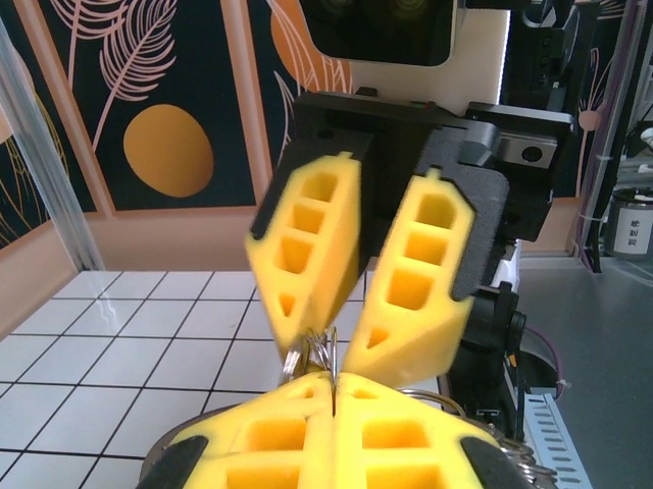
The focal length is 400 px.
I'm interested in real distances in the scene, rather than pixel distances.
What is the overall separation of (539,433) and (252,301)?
1.529 ft

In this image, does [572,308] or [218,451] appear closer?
[218,451]

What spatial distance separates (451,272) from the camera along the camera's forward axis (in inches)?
4.12

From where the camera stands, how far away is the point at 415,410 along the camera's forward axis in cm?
7.3

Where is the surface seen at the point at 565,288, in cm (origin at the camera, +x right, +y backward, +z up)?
(40.2, -66.8, -7.0)

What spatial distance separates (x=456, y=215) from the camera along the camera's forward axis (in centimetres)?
11.2

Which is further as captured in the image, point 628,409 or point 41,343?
point 41,343

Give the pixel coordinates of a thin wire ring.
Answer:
[332,349]

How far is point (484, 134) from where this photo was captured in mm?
123

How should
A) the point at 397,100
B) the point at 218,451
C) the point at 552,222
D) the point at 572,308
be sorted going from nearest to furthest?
the point at 218,451
the point at 397,100
the point at 572,308
the point at 552,222

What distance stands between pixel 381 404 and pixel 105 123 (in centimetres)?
84.6

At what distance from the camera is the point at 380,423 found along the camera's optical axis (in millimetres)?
72

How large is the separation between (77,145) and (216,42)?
0.358 m

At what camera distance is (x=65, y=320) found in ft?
2.306

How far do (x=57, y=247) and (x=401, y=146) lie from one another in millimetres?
923

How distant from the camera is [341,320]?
2.106ft

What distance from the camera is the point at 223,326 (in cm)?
65.5

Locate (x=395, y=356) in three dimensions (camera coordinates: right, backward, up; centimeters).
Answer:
(1.8, -10.0, -2.7)
